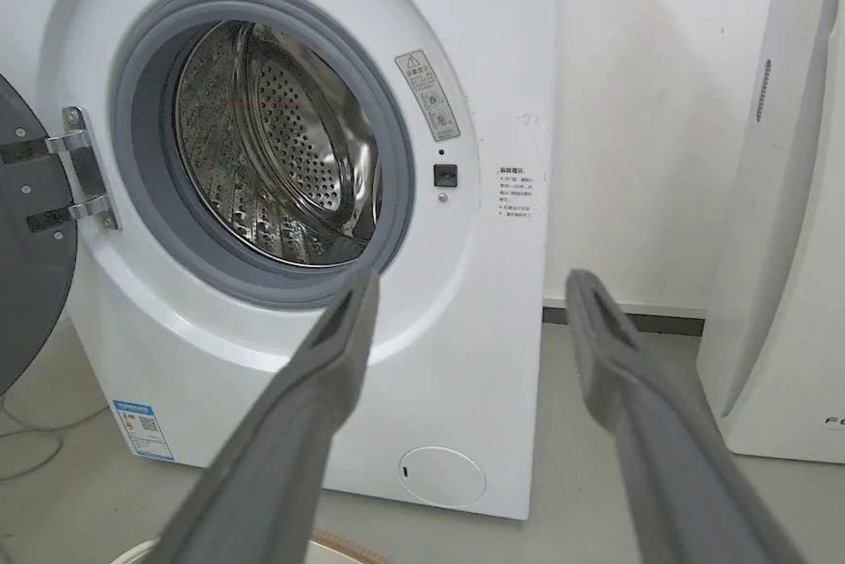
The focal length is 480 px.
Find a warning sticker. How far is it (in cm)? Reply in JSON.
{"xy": [411, 62], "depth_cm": 40.9}
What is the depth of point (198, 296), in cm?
57.1
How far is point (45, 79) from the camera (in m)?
0.475
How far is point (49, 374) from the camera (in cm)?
95.4
